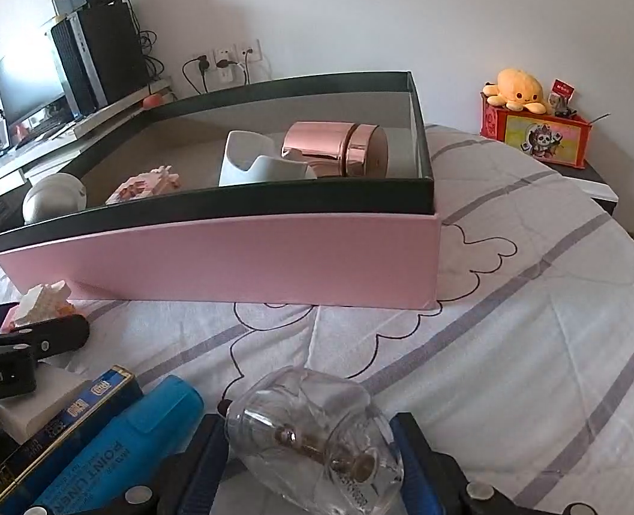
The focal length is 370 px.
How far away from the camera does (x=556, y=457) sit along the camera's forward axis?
0.087m

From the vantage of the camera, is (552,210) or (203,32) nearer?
(552,210)

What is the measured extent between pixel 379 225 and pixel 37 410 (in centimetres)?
14.6

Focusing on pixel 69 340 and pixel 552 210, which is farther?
pixel 552 210

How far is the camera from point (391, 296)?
5.85 inches

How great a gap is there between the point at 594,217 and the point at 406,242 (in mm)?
158

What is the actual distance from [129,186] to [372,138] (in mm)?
170

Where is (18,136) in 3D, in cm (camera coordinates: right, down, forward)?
(-148.1, -71.7, 136.6)

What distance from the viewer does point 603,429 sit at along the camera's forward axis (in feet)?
0.294

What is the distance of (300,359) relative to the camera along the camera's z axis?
13.7cm

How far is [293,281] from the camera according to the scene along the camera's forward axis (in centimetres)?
15.4

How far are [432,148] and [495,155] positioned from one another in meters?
0.051

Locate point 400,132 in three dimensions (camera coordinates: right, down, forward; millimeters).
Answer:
(73, -113, 312)

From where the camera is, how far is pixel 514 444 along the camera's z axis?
9.4 cm

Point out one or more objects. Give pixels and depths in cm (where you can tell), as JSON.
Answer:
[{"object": "clear glass bottle", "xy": [318, 454]}, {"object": "yellow plush", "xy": [517, 89], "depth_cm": 87.0}, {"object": "monitor", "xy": [24, 87]}, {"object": "rose-gold cylinder", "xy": [336, 147], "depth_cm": 19.9}, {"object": "blue marker", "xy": [120, 454], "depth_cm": 9.6}, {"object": "dark blue flat box", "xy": [66, 436], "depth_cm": 9.5}]

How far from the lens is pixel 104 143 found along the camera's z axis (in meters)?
0.300

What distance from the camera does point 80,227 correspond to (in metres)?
0.160

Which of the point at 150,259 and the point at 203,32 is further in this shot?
the point at 203,32
